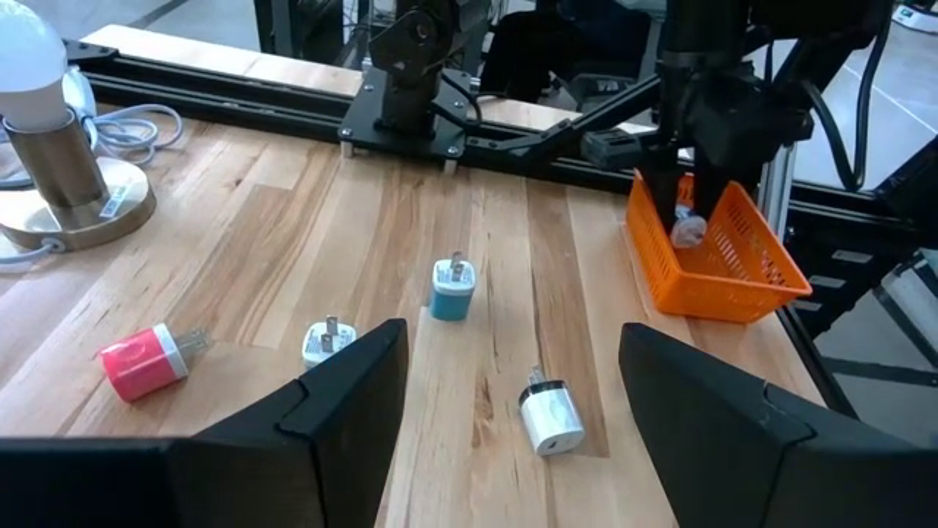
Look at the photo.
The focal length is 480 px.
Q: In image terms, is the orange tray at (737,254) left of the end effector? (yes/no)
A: no
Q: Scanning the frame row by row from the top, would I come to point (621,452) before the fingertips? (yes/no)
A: no
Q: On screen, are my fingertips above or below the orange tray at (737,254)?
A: below
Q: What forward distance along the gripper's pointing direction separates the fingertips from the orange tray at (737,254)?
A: about 32.4 cm
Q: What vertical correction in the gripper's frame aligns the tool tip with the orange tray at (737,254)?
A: 8.3 cm down
